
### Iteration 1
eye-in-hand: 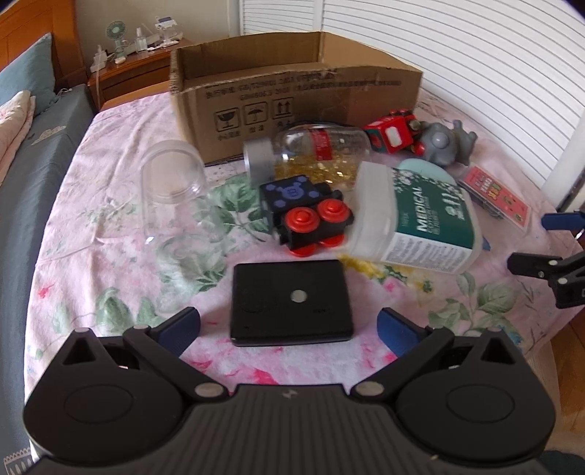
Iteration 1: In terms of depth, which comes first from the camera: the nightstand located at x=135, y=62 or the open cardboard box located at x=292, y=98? open cardboard box

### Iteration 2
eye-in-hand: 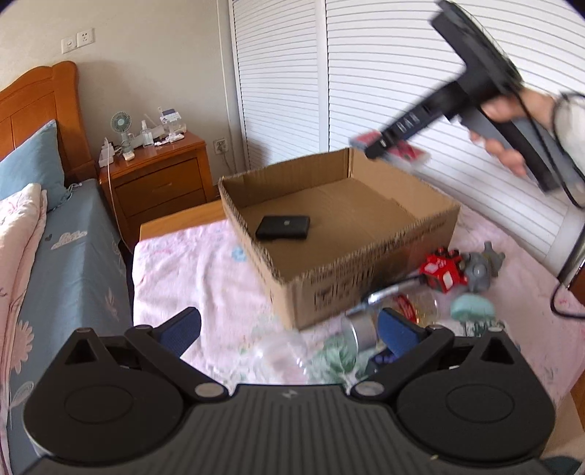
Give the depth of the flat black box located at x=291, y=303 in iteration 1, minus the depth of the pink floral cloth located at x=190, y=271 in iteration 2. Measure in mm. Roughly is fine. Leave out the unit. -198
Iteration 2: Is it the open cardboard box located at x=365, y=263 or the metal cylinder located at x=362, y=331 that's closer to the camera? metal cylinder
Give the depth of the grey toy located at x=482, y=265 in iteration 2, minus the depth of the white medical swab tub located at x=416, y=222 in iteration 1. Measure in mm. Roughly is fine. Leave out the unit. 121
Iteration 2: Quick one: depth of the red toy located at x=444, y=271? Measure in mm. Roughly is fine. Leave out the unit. 261
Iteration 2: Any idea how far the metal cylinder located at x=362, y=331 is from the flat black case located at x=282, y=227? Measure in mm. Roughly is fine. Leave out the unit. 184
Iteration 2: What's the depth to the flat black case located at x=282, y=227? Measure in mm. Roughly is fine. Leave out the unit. 358
